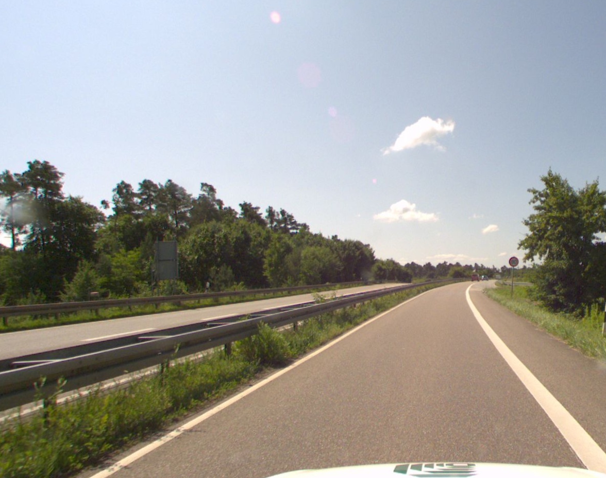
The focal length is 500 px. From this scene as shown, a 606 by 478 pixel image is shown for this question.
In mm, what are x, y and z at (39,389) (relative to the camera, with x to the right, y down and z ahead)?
(-2139, 1287, 4882)

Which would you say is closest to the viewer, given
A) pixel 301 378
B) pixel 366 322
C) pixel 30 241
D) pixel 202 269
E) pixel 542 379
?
pixel 542 379

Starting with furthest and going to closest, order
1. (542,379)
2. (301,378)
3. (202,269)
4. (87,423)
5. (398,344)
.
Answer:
(202,269)
(398,344)
(301,378)
(542,379)
(87,423)

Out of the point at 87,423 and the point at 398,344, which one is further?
the point at 398,344

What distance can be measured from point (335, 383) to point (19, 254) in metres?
73.3

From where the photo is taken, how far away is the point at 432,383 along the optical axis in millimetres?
6720

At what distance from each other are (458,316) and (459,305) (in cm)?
743

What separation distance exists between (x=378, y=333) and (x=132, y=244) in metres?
77.9

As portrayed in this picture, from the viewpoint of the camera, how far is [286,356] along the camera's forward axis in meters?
9.36

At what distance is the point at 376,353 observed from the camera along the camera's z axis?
9.61 metres

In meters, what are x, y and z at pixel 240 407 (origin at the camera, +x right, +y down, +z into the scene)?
(-0.66, 1.96, 6.09)

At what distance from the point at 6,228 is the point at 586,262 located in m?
83.9

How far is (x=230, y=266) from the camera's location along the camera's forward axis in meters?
65.8

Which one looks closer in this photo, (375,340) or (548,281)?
(375,340)

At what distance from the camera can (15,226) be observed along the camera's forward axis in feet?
263

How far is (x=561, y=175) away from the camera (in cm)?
2116

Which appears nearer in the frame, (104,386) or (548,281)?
(104,386)

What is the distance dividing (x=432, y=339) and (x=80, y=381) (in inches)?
317

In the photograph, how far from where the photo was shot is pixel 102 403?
500 centimetres

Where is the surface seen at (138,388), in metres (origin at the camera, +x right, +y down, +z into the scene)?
(-1.89, 1.82, 6.69)

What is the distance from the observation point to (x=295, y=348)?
9903 mm

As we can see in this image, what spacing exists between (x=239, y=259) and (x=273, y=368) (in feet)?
206

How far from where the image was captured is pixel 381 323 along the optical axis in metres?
15.6
